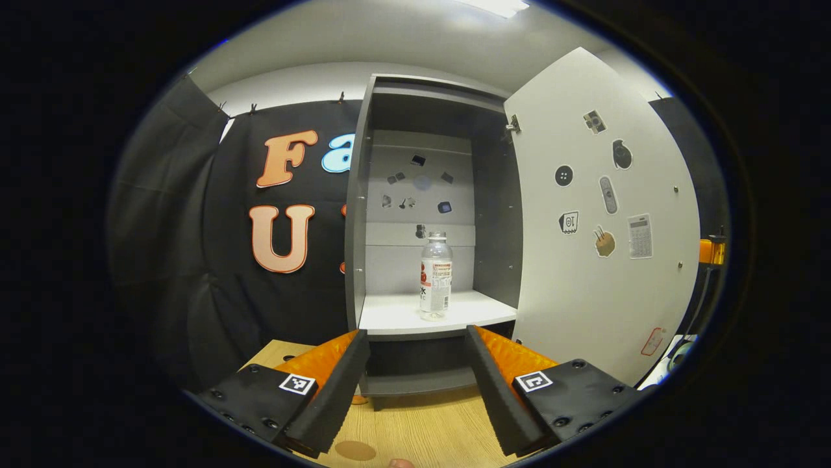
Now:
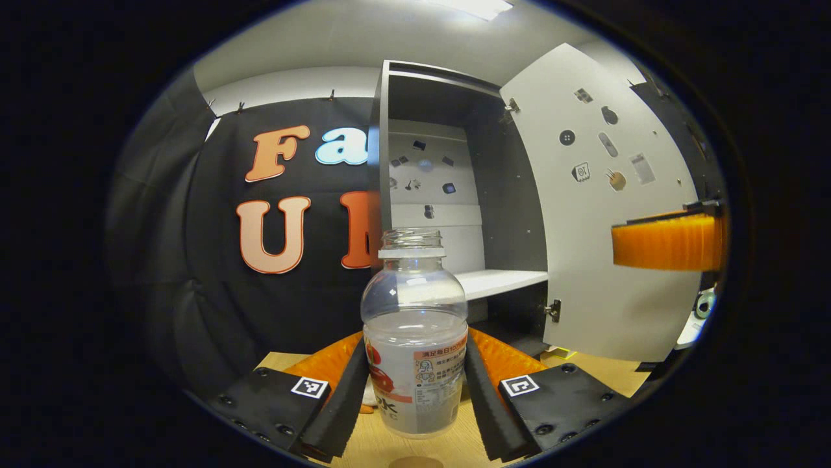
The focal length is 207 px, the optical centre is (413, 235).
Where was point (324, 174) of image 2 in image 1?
[329, 182]
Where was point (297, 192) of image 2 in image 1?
[303, 199]
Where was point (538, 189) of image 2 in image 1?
[524, 226]
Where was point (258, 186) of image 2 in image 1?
[268, 192]
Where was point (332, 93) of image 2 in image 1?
[342, 96]
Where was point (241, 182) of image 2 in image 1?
[253, 186]
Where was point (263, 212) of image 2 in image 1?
[273, 217]
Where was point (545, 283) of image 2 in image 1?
[512, 323]
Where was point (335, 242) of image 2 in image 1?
[336, 249]
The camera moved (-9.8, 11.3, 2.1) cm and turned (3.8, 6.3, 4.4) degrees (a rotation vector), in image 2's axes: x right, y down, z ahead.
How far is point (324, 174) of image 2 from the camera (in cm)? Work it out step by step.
Match in image 1: (329, 182)
Lens distortion: too large to triangulate
Estimated depth ≈ 75.4 cm
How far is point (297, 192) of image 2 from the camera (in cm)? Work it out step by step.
Match in image 1: (303, 199)
Lens distortion: too large to triangulate
Estimated depth ≈ 71.0 cm
